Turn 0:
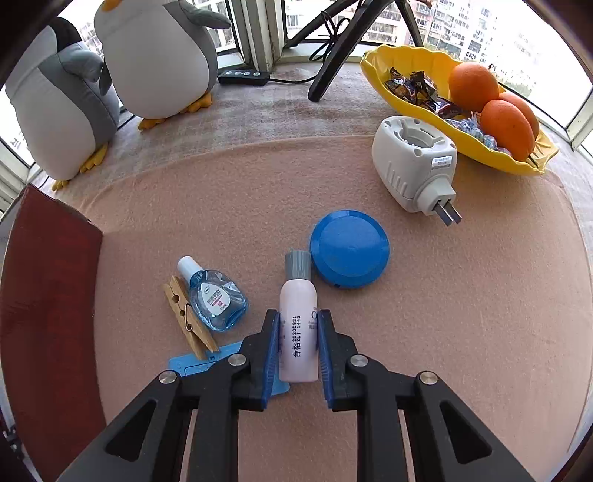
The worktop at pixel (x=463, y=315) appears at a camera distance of 5.1 in.
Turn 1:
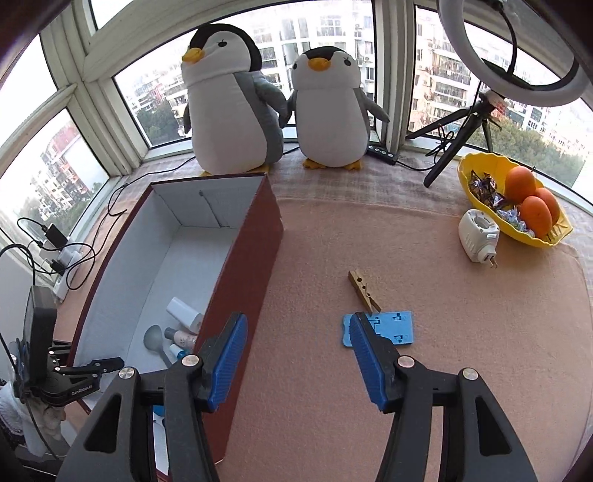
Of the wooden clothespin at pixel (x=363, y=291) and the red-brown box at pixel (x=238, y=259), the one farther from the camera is the wooden clothespin.
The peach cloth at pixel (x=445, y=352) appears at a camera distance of 7.9 in.
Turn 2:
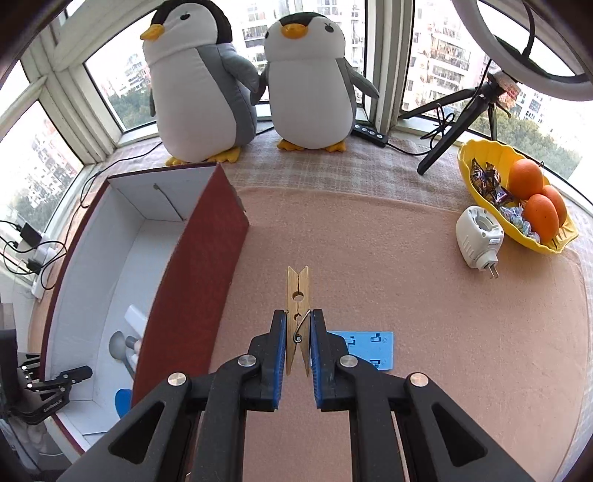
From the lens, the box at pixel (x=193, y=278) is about 6.6 in away.
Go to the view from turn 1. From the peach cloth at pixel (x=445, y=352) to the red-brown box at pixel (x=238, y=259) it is 9.5 in.
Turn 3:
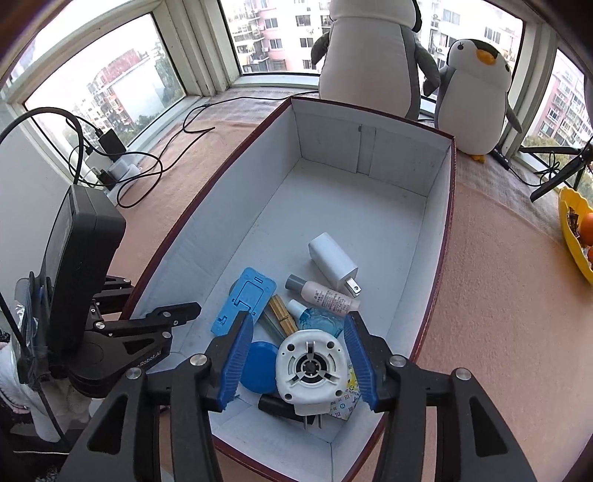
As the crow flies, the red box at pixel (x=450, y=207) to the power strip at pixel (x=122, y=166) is 20.1 in.
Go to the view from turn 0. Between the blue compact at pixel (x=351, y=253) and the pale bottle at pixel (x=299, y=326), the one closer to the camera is the pale bottle.
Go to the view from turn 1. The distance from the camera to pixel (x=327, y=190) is 14.0 in.
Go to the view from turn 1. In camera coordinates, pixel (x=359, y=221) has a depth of 12.2 in.
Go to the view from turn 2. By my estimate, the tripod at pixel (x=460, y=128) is 8.5 in from the camera.
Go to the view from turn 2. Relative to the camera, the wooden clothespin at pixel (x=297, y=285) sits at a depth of 4.9 in.
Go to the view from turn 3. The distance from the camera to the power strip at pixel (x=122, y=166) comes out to 12.8 in.
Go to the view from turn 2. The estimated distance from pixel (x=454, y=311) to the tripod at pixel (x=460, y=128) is 9.6 in.
